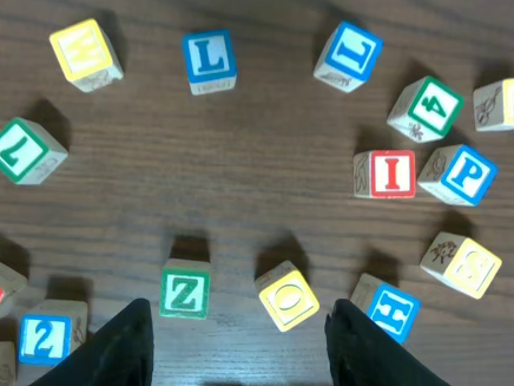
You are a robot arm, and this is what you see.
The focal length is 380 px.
Determine whether the wooden cube @ (285, 293) is within 20 cm of the end-effector fingertips. Reply YES or NO. Answer: YES
